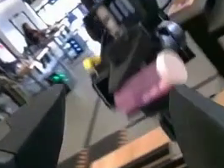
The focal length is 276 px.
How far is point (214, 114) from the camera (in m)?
0.08
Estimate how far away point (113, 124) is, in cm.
300.1
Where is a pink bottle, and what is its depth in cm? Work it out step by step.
Pixel: (145, 81)
Opposite edges: (140, 70), (158, 99)
Size in pixels = √((158 − 140)² + (99 − 70)²) = 34 px
Real size ≈ 3.3 cm
Distance = focal length × real size / size in pixels = 276 × 3.3 / 34 = 26.8 cm
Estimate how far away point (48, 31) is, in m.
5.28
